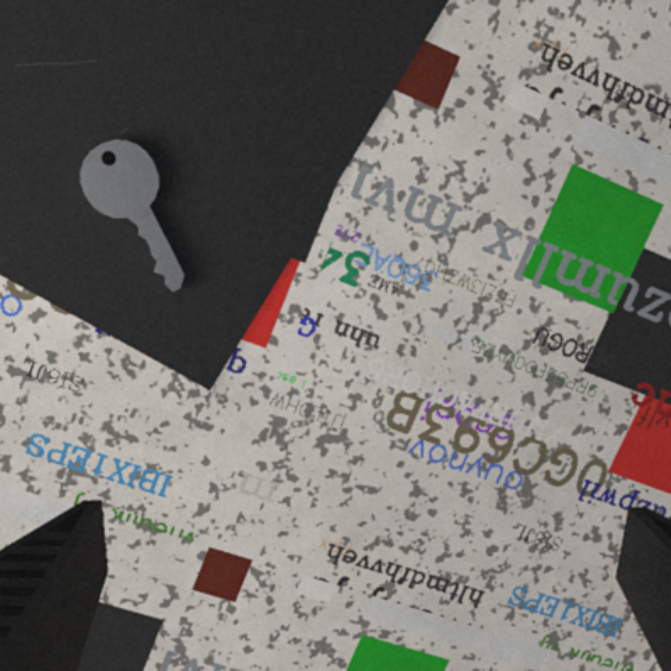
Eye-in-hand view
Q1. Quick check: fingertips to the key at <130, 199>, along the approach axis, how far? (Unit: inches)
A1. Measured along the approach axis, the fingertips are short of the key at <130, 199> by 4.5 in.

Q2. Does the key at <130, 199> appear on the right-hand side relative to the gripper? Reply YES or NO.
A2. NO

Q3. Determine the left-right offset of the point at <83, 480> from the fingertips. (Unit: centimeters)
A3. Taken left-right from the claw, the point at <83, 480> is located 7.6 cm to the left.

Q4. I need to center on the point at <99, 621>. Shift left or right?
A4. With respect to the fingers, the point at <99, 621> is located on the left.

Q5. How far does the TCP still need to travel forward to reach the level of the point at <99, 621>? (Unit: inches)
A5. The along-axis distance from the fingertips to the point at <99, 621> works out to 3.9 in.

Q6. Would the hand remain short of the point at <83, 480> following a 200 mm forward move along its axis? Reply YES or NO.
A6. NO

